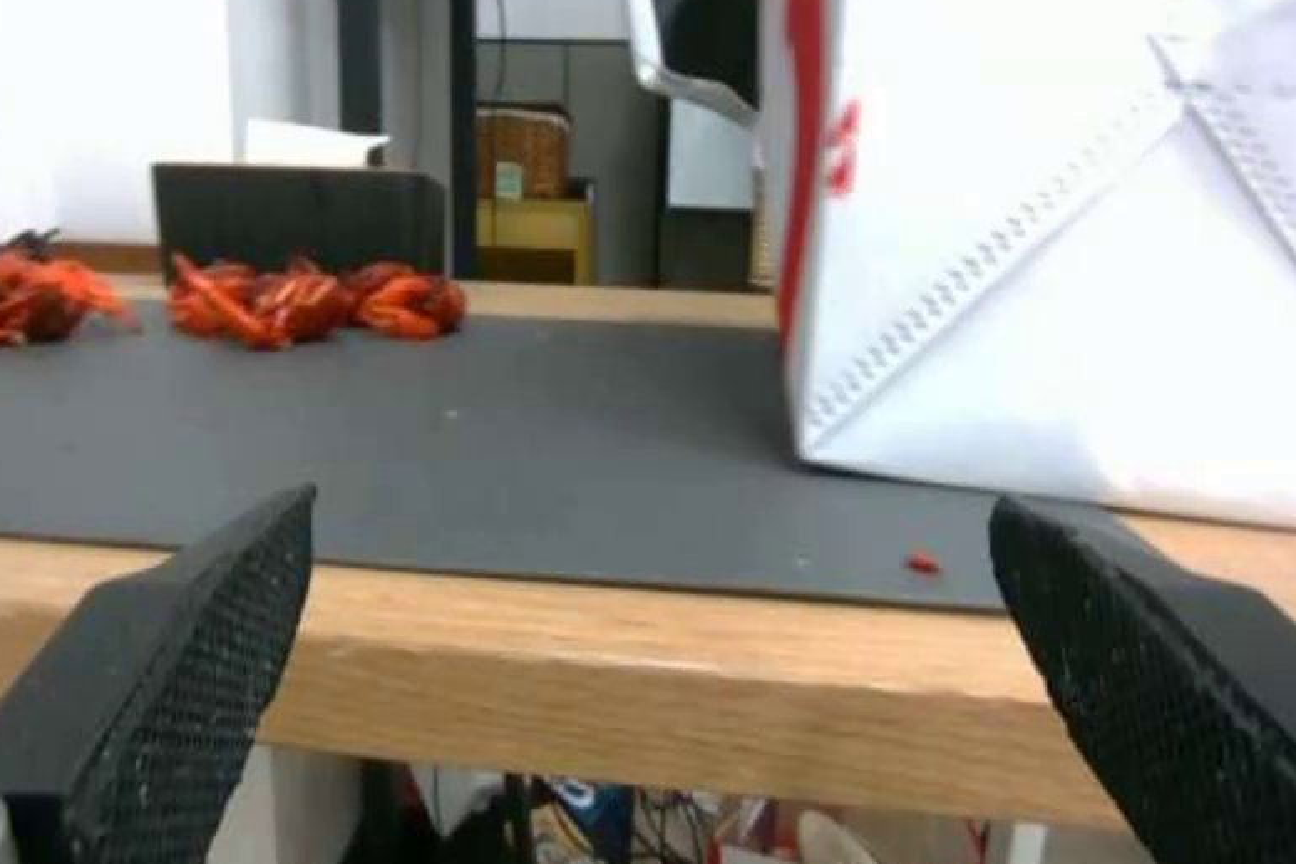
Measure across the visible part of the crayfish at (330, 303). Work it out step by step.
Real size ~ 17.9 cm
Endpoints: (168, 299), (464, 307)
Apparent size = sqrt((464 - 168)**2 + (307 - 299)**2) = 296 px
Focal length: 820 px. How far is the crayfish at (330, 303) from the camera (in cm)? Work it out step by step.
Distance from the camera = focal length * real size / apparent size = 820 * 17.9 / 296 = 49.6 cm
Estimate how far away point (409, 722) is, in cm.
17.7
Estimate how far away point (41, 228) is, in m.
0.87
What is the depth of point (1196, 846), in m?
0.08
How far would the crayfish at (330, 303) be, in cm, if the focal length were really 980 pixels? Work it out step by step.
Distance from the camera = focal length * real size / apparent size = 980 * 17.9 / 296 = 59.3 cm
